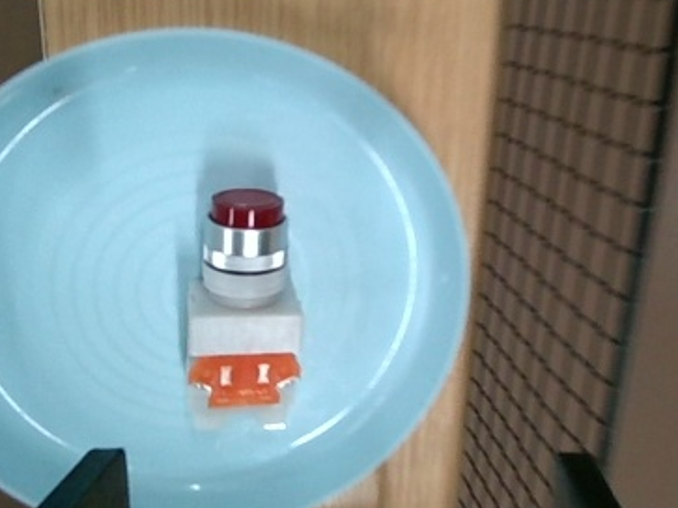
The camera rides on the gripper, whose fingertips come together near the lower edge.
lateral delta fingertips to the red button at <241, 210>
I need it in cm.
3.5 centimeters left.
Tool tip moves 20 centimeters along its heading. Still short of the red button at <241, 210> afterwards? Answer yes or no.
No.
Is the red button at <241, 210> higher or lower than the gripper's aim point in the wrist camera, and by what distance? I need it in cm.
5.9 centimeters up.
